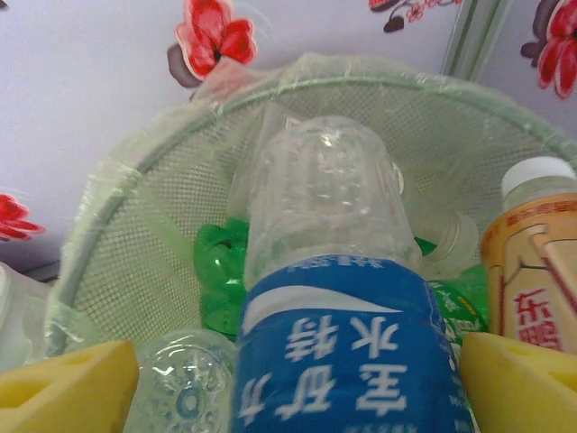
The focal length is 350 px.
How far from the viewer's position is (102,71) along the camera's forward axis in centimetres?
31.8

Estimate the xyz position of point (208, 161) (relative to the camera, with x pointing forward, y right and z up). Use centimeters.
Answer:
(21.7, -5.1, 3.4)

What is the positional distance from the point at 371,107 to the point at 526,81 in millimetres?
251

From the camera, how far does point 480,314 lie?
5.94 inches

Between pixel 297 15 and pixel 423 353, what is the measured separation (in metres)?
0.336

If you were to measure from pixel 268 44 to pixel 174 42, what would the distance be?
0.089m

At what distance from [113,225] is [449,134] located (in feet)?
0.653

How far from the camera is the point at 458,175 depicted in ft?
0.746

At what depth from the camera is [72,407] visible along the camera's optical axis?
0.227 ft

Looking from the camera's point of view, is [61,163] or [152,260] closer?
[152,260]

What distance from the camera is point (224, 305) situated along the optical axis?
0.245 m

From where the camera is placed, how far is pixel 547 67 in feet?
1.094

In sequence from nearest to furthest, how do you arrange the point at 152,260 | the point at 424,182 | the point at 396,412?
the point at 396,412 < the point at 152,260 < the point at 424,182

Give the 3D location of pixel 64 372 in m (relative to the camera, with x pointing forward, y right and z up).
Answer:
(0.073, -0.048, -0.032)

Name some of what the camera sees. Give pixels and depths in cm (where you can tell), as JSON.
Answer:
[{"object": "clear bottle", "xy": [329, 207]}, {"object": "white-capped bottle", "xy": [532, 244]}, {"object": "crumpled green bottle", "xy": [219, 280], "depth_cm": 23.0}]

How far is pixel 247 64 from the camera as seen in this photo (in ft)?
1.170

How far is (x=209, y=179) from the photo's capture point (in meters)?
0.225

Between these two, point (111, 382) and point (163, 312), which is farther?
point (163, 312)
